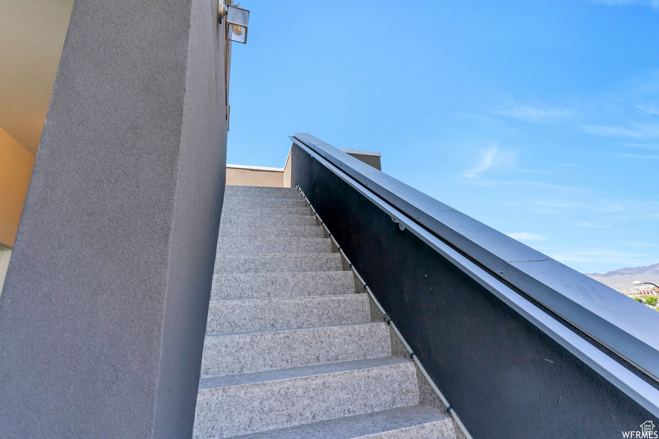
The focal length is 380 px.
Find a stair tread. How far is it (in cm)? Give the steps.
Pixel: (298, 372)
Opposite edges: (199, 384), (409, 361)
Size in the image = sqrt((409 - 199)**2 + (384 - 361)**2) = 211 px
Real size ~ 111.7 cm
Depth = focal length * real size / size in the image = 380 * 111.7 / 211 = 201.2 cm
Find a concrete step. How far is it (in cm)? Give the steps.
Pixel: (293, 347)
Opposite edges: (202, 358), (388, 338)
Size in the image = sqrt((388 - 202)**2 + (358 - 338)**2) = 187 px
Real size ~ 108.3 cm
Depth = focal length * real size / size in the image = 380 * 108.3 / 187 = 220.1 cm
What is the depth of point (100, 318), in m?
1.079
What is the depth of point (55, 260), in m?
1.062
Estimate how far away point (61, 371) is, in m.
1.043
